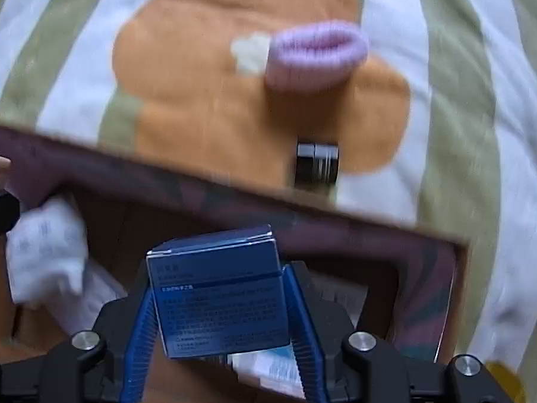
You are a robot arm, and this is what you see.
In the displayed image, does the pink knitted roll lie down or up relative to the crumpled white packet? up
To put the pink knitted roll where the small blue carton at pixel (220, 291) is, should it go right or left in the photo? left
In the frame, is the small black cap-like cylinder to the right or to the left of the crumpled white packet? right
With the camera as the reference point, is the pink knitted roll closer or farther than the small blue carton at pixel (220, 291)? farther
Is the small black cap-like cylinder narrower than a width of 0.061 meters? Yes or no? Yes
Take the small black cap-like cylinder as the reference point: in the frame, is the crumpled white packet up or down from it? down
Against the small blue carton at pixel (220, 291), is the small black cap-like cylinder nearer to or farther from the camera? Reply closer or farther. farther
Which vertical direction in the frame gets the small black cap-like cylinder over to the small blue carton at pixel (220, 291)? down
